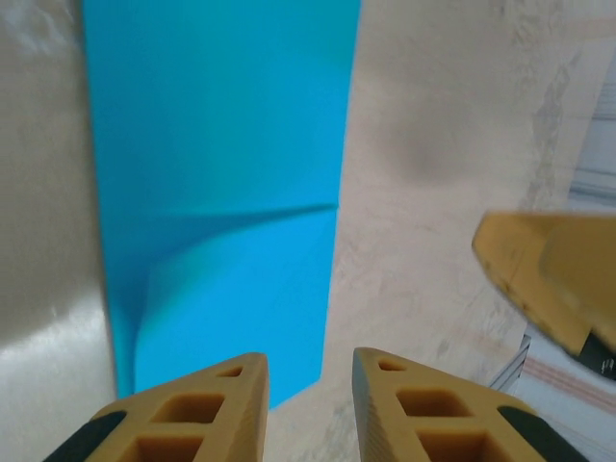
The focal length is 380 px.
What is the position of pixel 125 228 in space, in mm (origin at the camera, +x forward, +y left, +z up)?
(104, 50, 0)

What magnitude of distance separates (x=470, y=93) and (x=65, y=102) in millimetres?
217

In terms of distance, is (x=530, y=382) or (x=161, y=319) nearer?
(x=161, y=319)

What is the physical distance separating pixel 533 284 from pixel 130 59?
0.15m

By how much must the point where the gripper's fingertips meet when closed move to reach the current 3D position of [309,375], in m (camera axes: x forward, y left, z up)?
(0.094, -0.002, -0.040)

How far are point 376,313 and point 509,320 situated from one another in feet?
1.13

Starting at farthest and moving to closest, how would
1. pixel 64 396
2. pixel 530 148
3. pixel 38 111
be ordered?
pixel 530 148 → pixel 64 396 → pixel 38 111

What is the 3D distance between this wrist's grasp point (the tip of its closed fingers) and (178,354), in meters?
0.06

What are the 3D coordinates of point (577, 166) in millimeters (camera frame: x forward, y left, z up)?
(536, -396, 89)

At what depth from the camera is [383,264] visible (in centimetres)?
20.9

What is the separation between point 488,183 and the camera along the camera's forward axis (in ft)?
0.95

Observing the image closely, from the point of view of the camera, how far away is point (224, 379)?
0.246 ft

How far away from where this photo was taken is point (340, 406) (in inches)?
8.68

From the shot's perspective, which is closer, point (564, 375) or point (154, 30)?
point (154, 30)

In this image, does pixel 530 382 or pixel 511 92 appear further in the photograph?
pixel 530 382

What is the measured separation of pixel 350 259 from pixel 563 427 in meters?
0.66

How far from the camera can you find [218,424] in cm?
6.0

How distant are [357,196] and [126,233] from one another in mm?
104

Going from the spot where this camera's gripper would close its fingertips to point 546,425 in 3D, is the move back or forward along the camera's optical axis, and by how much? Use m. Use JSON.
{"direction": "back", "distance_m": 0.036}

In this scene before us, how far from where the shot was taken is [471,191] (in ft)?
0.88

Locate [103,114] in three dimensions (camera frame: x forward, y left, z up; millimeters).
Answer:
(92, 50, 28)

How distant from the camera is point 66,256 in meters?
0.10

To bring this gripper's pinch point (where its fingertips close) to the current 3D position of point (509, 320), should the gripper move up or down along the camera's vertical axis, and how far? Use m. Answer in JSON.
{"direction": "down", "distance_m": 0.082}

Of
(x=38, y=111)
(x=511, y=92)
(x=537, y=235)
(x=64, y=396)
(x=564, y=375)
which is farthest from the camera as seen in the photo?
(x=564, y=375)

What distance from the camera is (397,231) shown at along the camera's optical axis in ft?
0.69

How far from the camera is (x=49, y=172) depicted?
88 millimetres

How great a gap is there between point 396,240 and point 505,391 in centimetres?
53.3
